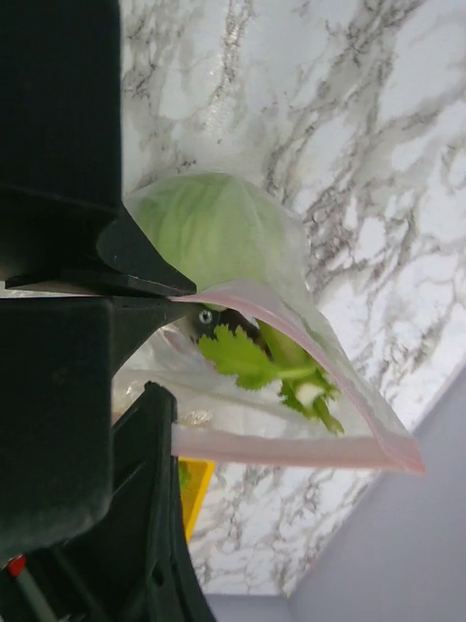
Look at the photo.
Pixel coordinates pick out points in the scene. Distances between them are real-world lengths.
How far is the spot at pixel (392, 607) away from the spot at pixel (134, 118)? My estimate is 82.0 centimetres.
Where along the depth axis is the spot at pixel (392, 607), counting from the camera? That's 63.1 centimetres.
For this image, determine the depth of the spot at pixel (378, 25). It's about 36.1 centimetres away.
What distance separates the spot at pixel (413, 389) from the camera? I'd say 61.1 centimetres.
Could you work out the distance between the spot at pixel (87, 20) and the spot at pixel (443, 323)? Roughly 61.5 centimetres in a straight line.
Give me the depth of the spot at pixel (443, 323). About 55.2 centimetres.
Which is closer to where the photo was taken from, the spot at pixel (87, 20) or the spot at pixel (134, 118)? Looks like the spot at pixel (87, 20).
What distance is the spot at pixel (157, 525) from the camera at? 16.4 centimetres or so.
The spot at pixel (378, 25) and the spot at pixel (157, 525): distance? It's about 45.2 centimetres.
